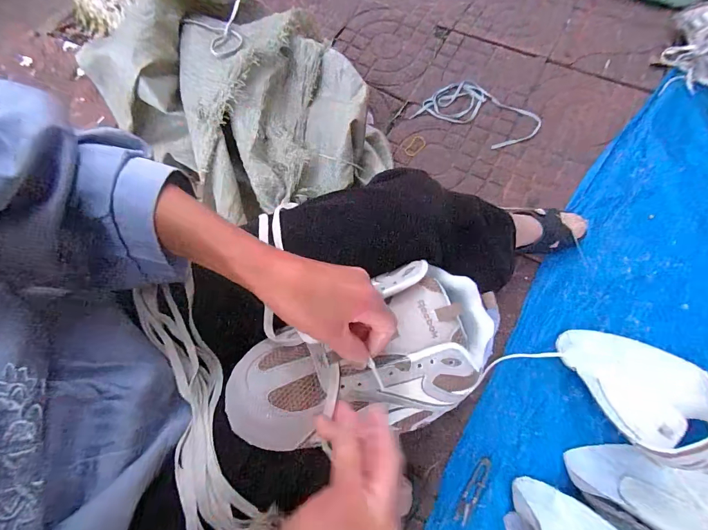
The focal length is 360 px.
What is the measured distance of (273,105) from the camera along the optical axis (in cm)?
73.8

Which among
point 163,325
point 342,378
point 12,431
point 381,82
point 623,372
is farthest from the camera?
point 381,82

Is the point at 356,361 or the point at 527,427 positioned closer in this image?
the point at 356,361

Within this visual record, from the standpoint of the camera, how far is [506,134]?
31.43 inches

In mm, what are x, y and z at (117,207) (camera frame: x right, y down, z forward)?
(-165, -40, 249)

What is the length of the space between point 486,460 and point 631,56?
0.97 meters

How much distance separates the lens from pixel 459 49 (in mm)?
896

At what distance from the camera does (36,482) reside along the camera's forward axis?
21.4 cm

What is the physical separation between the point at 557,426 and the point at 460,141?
59.3cm

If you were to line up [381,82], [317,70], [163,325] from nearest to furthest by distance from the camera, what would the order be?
[163,325]
[317,70]
[381,82]

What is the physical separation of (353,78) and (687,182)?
716 millimetres

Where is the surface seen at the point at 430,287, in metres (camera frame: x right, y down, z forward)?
(0.071, 0.020, 0.329)

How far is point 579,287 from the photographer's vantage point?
67.1cm

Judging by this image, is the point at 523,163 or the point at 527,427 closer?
the point at 527,427

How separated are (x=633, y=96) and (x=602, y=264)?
1.425 feet

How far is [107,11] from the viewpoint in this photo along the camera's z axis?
869mm

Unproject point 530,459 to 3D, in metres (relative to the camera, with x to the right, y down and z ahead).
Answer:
(0.279, 0.309, 0.569)

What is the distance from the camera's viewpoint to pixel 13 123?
232 millimetres

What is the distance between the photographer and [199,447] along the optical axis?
29.2 centimetres

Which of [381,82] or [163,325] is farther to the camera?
[381,82]

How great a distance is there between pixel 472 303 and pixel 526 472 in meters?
0.39

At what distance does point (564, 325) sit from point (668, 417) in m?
0.19

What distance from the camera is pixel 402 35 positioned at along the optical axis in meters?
0.92
